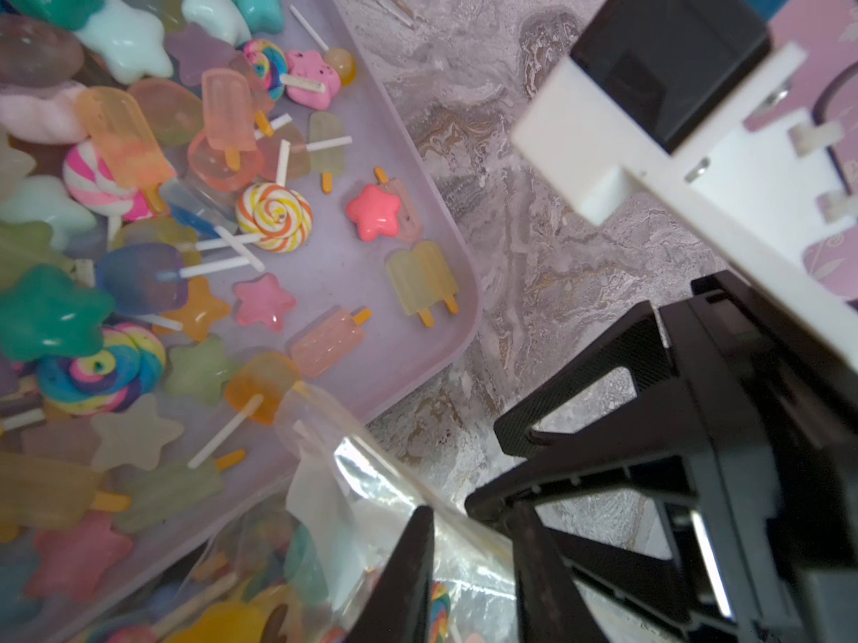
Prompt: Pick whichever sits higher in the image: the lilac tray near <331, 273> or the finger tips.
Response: the lilac tray near <331, 273>

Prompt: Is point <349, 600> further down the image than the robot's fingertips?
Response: yes

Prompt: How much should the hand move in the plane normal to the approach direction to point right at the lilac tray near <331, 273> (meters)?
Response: left by 0.062 and up by 0.033

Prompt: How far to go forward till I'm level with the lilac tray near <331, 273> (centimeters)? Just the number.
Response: 8.4

